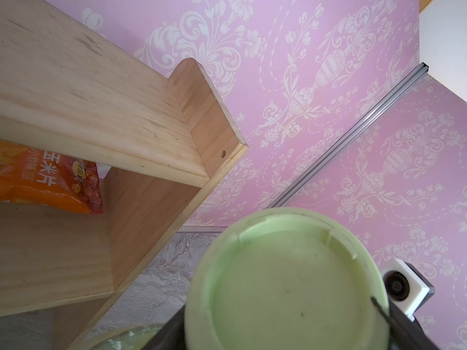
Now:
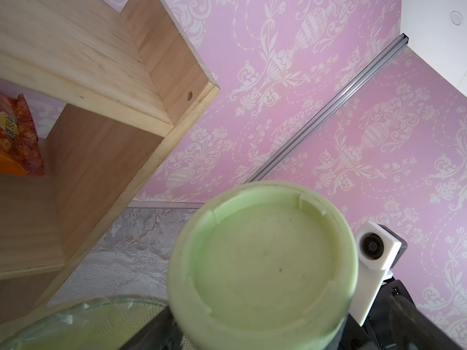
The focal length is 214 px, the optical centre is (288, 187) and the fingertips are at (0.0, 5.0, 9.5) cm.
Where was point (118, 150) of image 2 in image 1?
[162, 194]
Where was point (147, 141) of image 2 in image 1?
[187, 190]
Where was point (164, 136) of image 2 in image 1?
[201, 187]
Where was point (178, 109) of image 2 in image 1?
[213, 164]
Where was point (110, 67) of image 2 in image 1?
[162, 135]
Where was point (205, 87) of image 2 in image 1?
[236, 147]
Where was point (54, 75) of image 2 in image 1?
[125, 154]
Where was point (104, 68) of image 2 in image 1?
[158, 137]
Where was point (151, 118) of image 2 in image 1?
[192, 175]
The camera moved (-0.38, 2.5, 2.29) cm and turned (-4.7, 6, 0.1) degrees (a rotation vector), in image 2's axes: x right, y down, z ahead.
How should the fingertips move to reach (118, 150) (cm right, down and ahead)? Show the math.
Match in image 1: (162, 194)
Lens distortion: small, but non-square pixels can throw off triangulation
Depth by eye ≈ 22.7 cm
Right of the camera ≈ -18.1 cm
Down from the camera ≈ -3.7 cm
From the fingertips = (right, down, depth) - fingertips = (-18.1, -3.7, 22.7) - (0.0, 5.0, 9.5) = (-18.1, -8.7, 13.2) cm
Between the fingers? no
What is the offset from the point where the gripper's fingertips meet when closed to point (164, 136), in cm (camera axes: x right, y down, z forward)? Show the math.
Match in image 1: (201, 187)
Lens distortion: small, but non-square pixels can throw off triangulation
Depth by eye ≈ 19.4 cm
Right of the camera ≈ -11.2 cm
Down from the camera ≈ -4.3 cm
From the fingertips = (right, down, depth) - fingertips = (-11.2, -4.3, 19.4) - (0.0, 5.0, 9.5) = (-11.2, -9.3, 9.9) cm
Between the fingers? no
